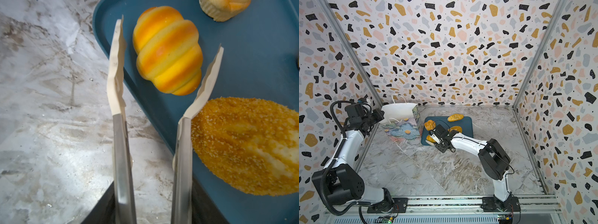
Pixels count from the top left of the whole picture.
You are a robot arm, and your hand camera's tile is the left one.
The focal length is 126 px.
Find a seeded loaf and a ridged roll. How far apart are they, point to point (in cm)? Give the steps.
Seeded loaf: pixel (254, 147), depth ≈ 11.1 cm
Ridged roll: pixel (168, 50), depth ≈ 10.7 cm
Offset in the image plane ≈ 10.9 cm
Depth offset = 11.1 − 10.7 = 0.4 cm
Total distance = √(offset in the image plane² + depth offset²) = √(10.9² + 0.4²) = 10.9 cm
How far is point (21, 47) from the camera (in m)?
0.135
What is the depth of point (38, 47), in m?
0.137
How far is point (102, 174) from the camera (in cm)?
14.9
